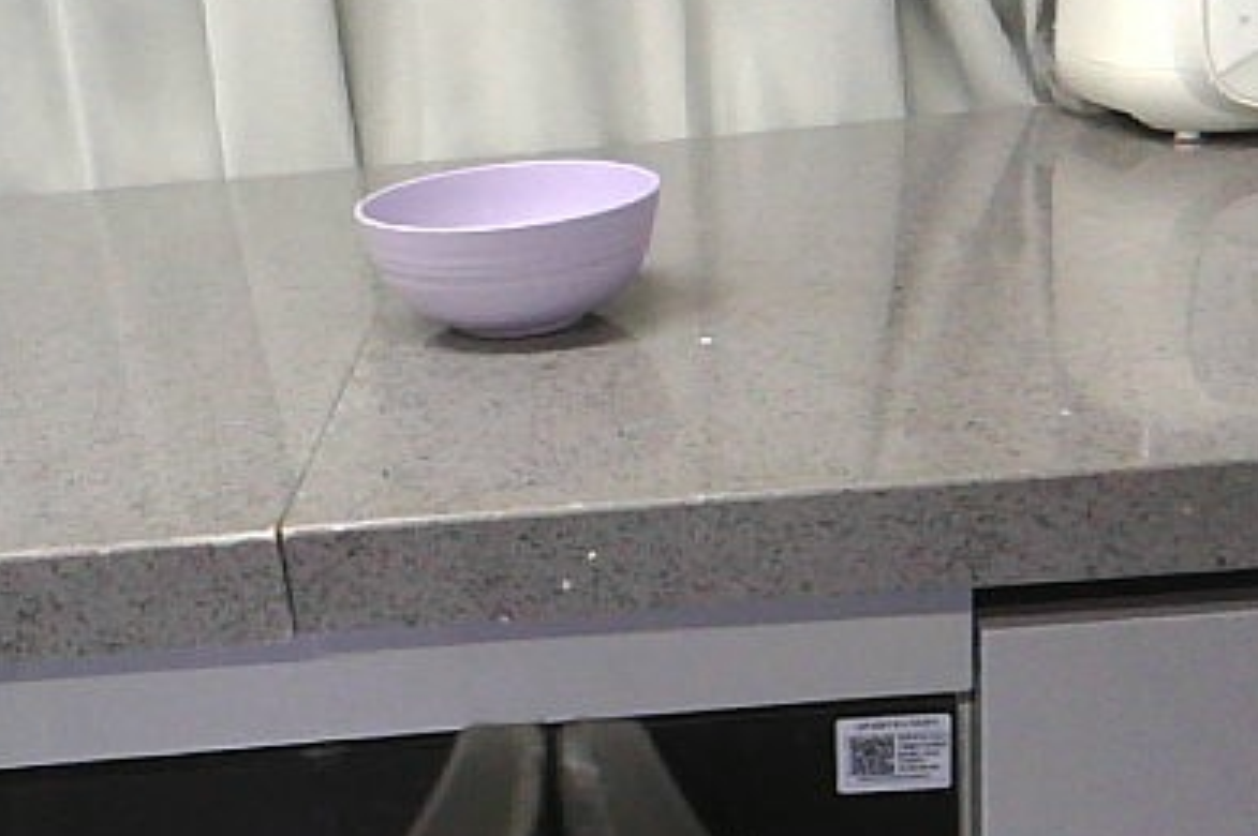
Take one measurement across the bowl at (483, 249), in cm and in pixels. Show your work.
True size: about 11.6 cm
Endpoints: (368, 249), (645, 249)
Size in the image = 645 - 368 = 277 px
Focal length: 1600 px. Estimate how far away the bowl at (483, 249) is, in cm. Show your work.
Depth = focal length * true size / size in the image = 1600 * 11.6 / 277 = 67.0 cm
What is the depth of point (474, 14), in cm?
109.4
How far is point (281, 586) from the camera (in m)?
0.521
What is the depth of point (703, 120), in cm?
111.1
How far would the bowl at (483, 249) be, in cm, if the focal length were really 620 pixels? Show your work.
Depth = focal length * true size / size in the image = 620 * 11.6 / 277 = 26.0 cm
